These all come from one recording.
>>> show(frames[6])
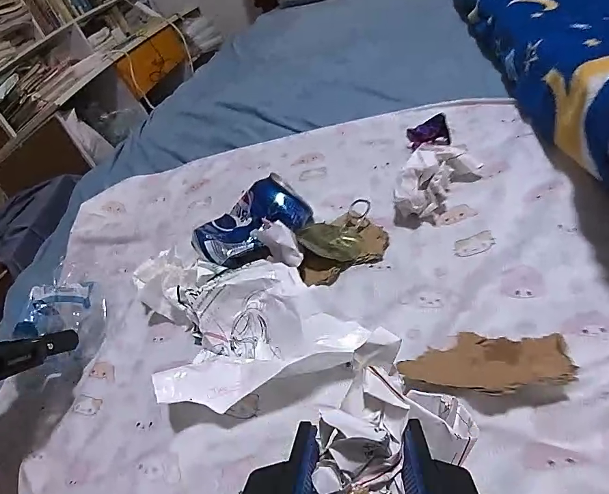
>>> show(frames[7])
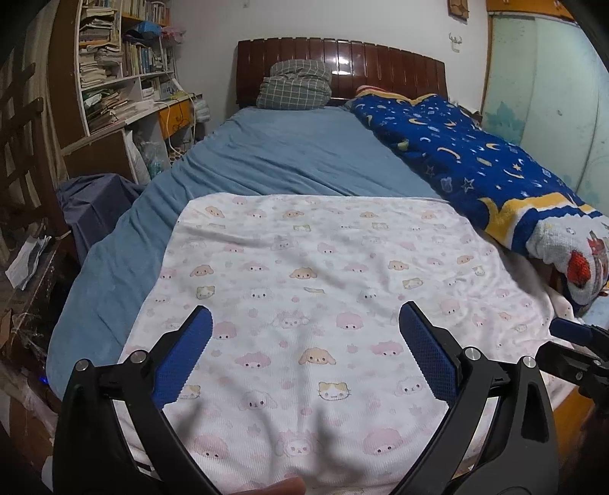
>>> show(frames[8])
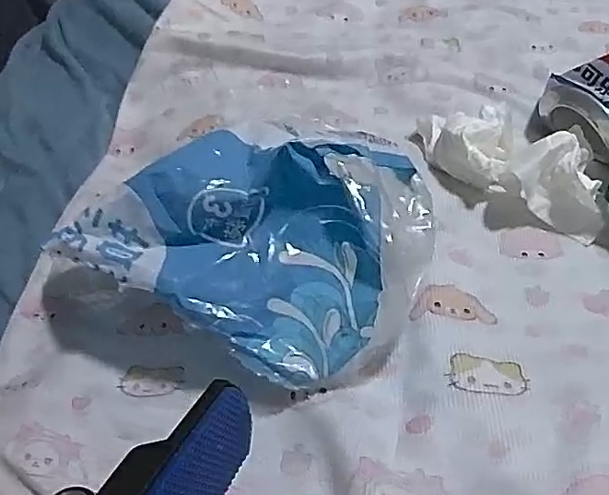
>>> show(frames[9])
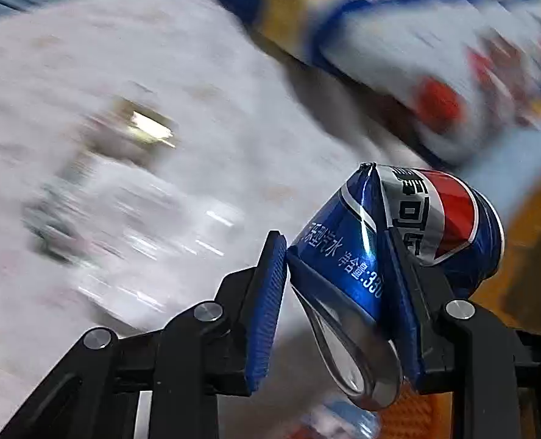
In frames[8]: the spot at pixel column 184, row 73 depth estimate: 40.2 cm.
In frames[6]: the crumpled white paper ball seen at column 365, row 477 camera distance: 10.8 cm.
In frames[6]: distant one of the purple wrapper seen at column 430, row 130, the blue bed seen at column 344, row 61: The blue bed.
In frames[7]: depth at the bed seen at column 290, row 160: 67.2 cm.
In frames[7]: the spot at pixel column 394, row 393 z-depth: 17.6 cm.
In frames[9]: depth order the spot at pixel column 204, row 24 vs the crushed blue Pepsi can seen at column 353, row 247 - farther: The spot at pixel column 204, row 24.
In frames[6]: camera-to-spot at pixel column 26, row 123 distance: 115.8 cm.
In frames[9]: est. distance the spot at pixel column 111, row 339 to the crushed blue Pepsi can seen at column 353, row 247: 7.3 cm.
